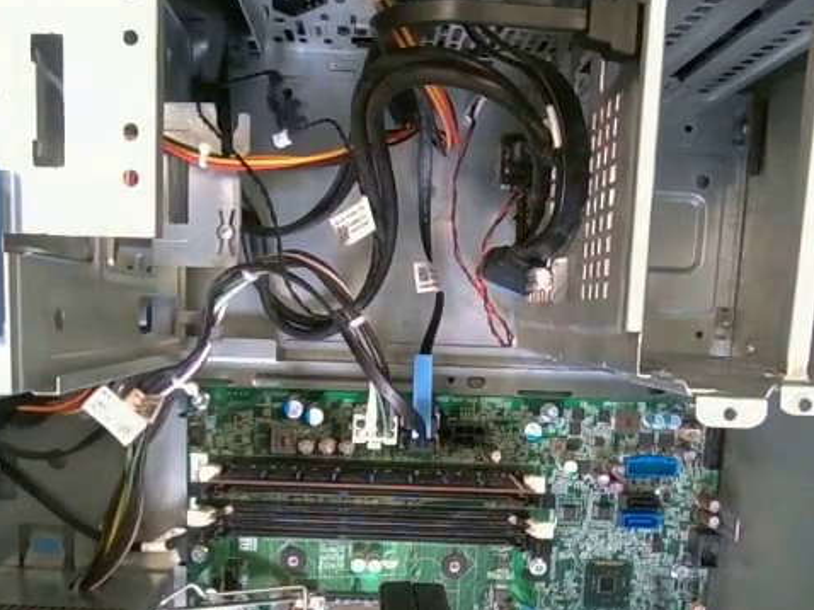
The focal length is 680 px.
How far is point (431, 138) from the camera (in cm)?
28.1
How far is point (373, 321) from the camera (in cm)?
31.4
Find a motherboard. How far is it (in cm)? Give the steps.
Pixel: (562, 517)
Edge pixels: (200, 522), (719, 545)
Span in pixels = sqrt((719 - 200)**2 + (545 - 522)**2) = 520 px
Real span ~ 23.4 cm
Distance = focal length * real span / span in pixels = 680 * 23.4 / 520 = 30.6 cm
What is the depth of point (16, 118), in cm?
15.0
